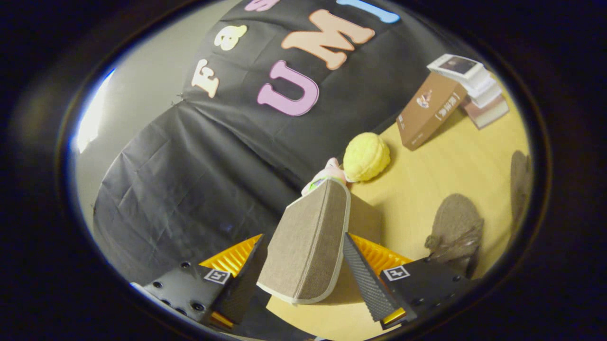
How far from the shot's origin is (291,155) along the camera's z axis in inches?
37.52

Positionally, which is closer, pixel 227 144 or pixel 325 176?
pixel 325 176

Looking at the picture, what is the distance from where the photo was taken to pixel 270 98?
727mm

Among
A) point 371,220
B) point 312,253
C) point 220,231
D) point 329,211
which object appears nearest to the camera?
point 312,253

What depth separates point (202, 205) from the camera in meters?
0.696

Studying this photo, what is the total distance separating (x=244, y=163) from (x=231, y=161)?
93 millimetres

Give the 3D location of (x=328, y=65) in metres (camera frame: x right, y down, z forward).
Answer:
(0.091, -0.554, 0.504)

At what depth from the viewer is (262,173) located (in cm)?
90.8

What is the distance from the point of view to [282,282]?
181 millimetres

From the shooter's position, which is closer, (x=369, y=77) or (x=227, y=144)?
(x=369, y=77)

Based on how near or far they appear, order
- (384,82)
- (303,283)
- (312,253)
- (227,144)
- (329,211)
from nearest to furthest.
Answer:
1. (303,283)
2. (312,253)
3. (329,211)
4. (384,82)
5. (227,144)

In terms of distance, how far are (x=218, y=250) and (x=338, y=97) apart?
106.1 cm

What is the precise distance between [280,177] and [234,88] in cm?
71.1

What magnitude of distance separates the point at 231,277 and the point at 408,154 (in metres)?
0.476

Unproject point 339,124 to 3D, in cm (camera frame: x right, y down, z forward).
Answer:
(16.3, -30.1, 73.7)

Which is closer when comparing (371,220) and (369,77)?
(371,220)

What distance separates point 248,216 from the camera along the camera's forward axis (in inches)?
31.46

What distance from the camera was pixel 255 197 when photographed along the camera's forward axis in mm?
867

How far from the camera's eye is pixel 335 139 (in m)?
0.809

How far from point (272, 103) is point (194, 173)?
64.9 centimetres

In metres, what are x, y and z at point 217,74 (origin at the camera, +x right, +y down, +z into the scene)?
(-0.564, -0.737, 0.634)

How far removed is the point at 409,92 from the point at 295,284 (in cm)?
80.9

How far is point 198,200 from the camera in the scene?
69.7 cm
